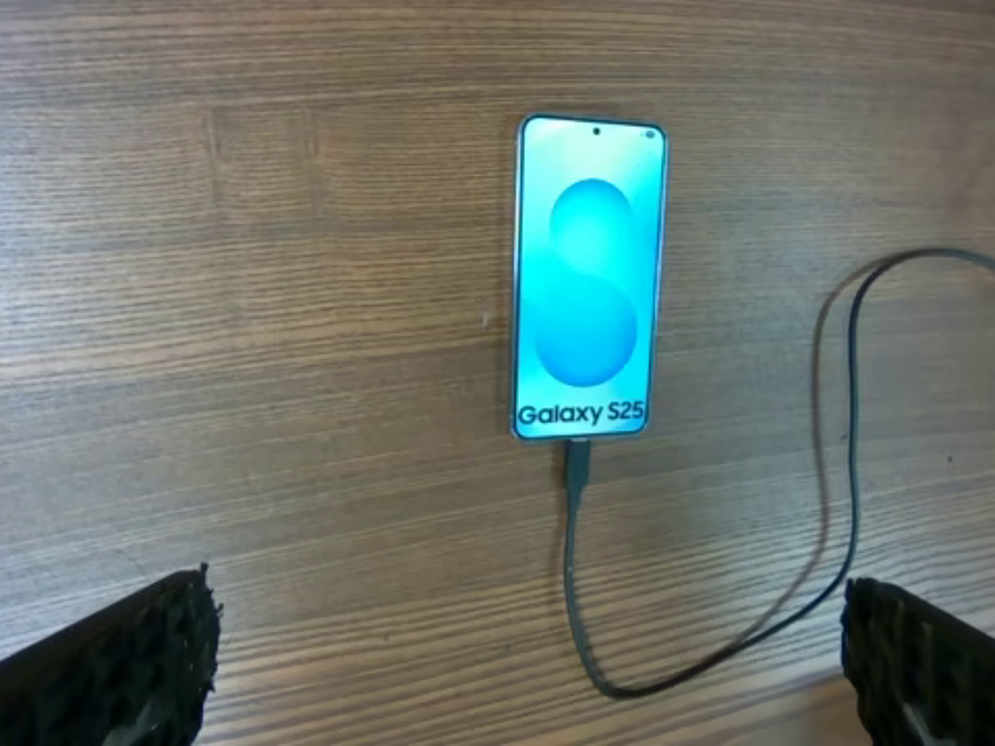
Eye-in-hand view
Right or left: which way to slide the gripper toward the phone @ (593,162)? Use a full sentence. To grasp the phone, the jaws have to slide right.
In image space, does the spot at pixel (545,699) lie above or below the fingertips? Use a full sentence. The spot at pixel (545,699) appears below the fingertips in the image.
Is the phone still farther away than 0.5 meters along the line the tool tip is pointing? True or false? False.
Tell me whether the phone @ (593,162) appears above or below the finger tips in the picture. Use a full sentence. In the picture, the phone @ (593,162) is above the finger tips.
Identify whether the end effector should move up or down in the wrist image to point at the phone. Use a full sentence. Seen from the hand camera, aiming at the phone calls for a shift up.
